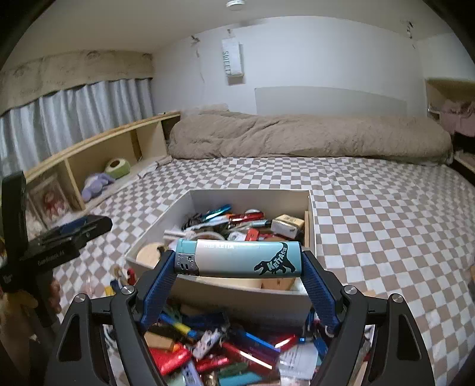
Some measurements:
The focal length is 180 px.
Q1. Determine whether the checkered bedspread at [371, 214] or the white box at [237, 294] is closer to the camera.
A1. white box

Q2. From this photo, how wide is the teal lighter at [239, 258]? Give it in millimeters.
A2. 22

